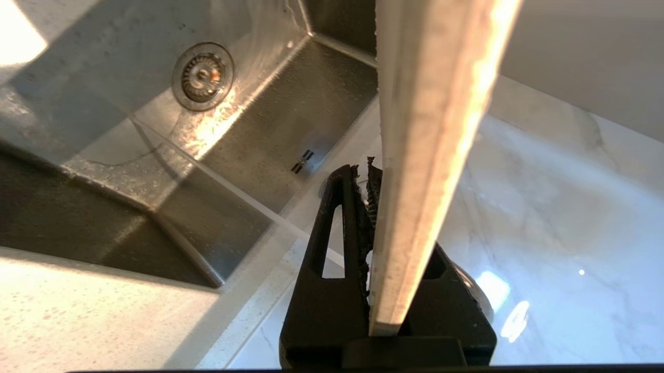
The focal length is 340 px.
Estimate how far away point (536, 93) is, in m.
0.677
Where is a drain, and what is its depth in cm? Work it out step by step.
Position in the image: (204, 70)
Edges: (203, 43), (203, 110)
Size in the image = 110 - 43 = 67 px
Physical size: about 11.1 cm
Distance from the camera = focal length * physical size / size in the image = 340 * 11.1 / 67 = 56.3 cm
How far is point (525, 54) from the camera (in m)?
0.632
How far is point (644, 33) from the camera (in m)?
0.478
